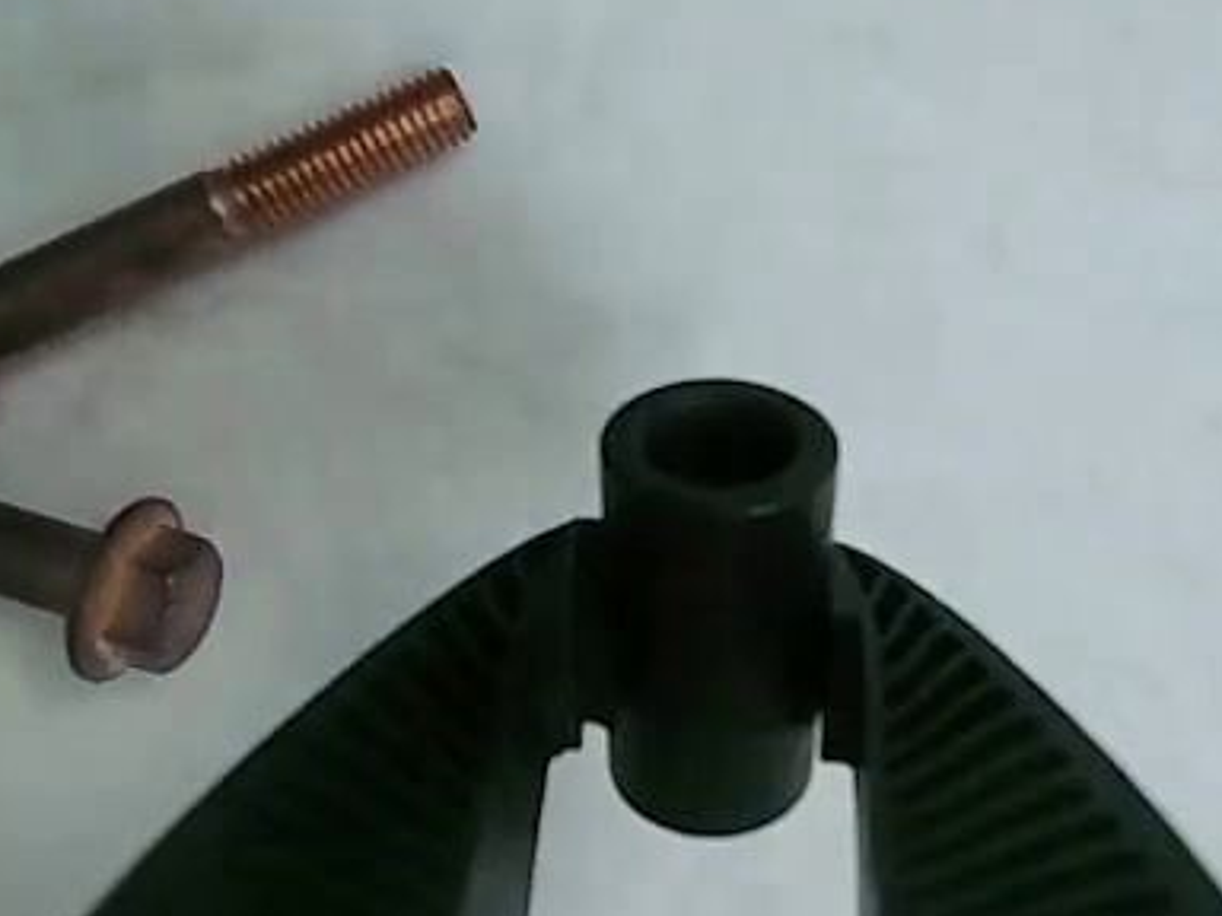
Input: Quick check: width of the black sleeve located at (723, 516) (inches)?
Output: roughly 0.8 in
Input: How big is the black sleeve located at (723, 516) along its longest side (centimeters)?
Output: 4.2 cm or so.
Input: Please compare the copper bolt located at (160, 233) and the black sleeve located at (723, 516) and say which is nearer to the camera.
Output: It looks like the black sleeve is nearer.
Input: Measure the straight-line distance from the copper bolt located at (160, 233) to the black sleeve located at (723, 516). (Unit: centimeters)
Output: Looks like 8.2 cm.
